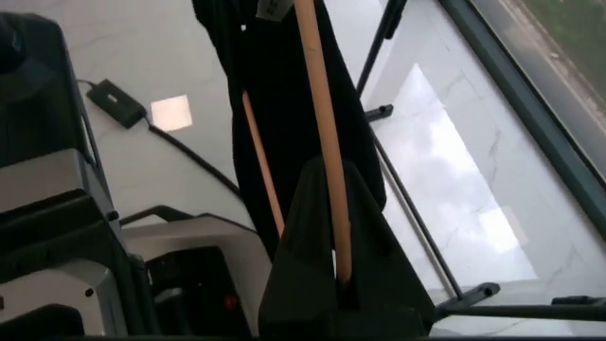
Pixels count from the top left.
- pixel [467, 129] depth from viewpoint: 47.2 inches
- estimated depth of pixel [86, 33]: 49.5 inches
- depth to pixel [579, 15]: 41.5 inches
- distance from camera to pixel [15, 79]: 13.6 inches
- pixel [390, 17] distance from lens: 28.7 inches
